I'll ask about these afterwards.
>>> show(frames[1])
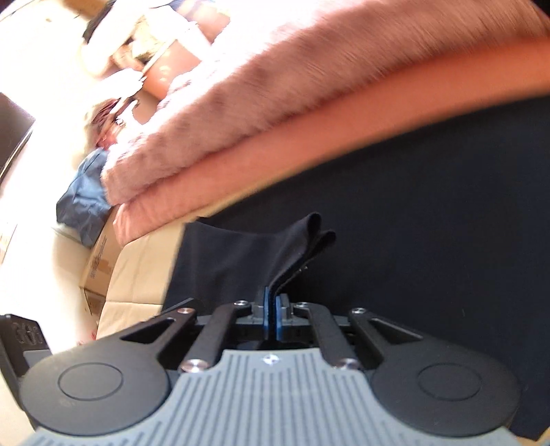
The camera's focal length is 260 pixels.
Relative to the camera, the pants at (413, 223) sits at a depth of 17 centimetres.
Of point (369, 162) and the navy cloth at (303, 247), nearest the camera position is the navy cloth at (303, 247).
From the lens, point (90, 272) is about 100 centimetres away.
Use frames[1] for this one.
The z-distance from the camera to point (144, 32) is 112 centimetres.
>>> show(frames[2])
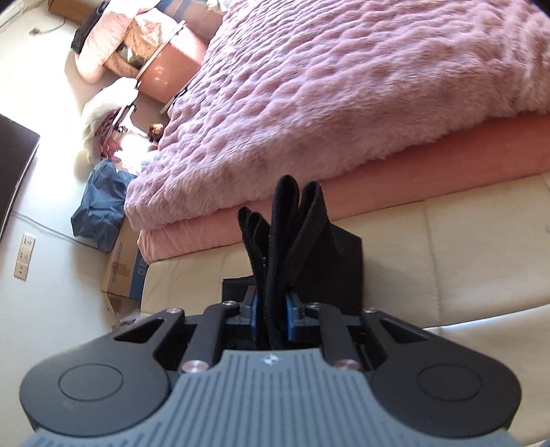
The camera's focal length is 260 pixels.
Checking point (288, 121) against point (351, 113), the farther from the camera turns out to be point (288, 121).
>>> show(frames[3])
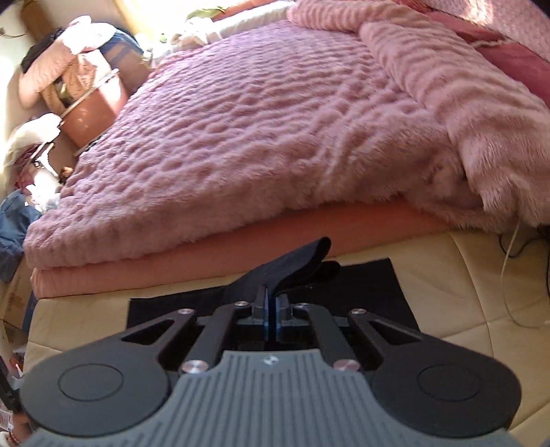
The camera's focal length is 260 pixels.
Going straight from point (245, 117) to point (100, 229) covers 42 centimetres.
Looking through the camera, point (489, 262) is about 29 centimetres away.
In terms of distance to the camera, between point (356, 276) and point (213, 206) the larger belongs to point (213, 206).
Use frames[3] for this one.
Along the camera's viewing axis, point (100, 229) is 45 centimetres out.
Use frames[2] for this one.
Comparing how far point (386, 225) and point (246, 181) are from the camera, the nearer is point (386, 225).
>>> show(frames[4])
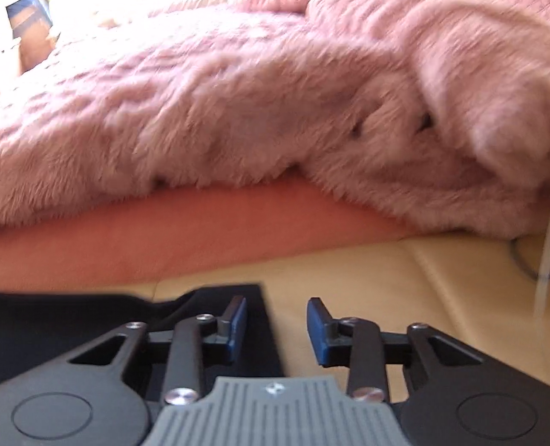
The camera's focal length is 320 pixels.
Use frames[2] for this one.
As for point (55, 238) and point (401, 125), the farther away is point (55, 238).
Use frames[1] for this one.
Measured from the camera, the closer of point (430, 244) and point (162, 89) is point (430, 244).
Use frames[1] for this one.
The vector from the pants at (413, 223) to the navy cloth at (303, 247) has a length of 9 centimetres.
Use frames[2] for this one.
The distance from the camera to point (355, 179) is 35 centimetres.
